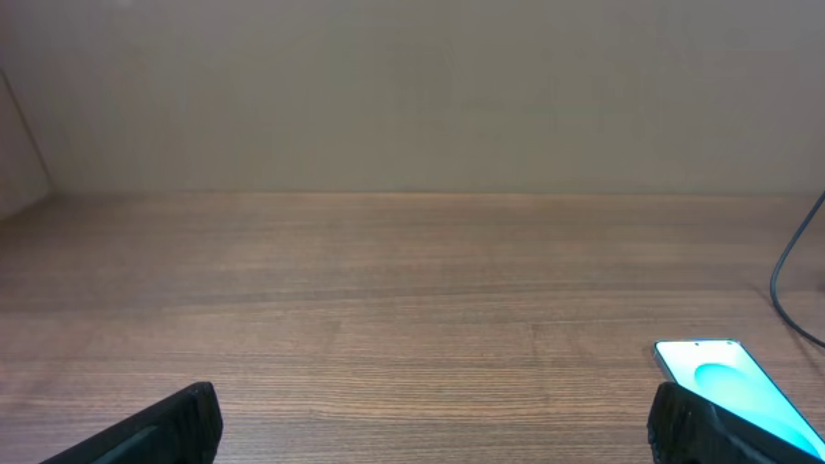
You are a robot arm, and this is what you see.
### How far does the camera sit from the phone at (711, 365) in metres? Return JSON.
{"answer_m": 0.331}

### Left or right of the claw is the phone at (711, 365)? Return JSON.
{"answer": "right"}

